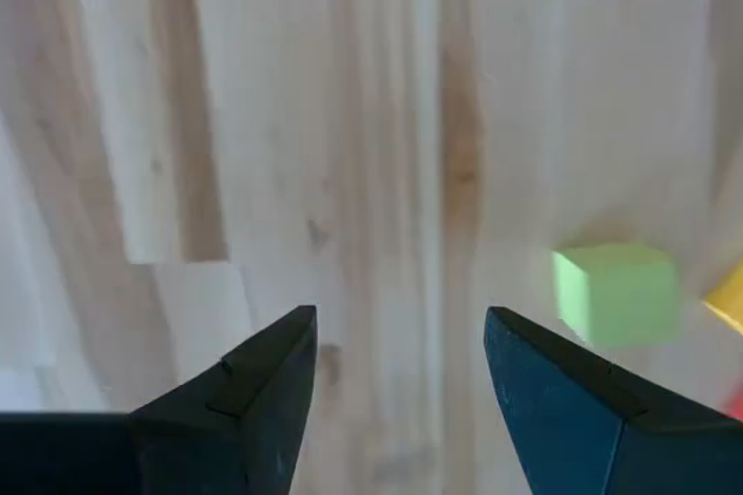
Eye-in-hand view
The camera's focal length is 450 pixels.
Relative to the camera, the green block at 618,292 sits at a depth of 15.7 cm.
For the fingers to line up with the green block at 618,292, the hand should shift 7.8 cm right.
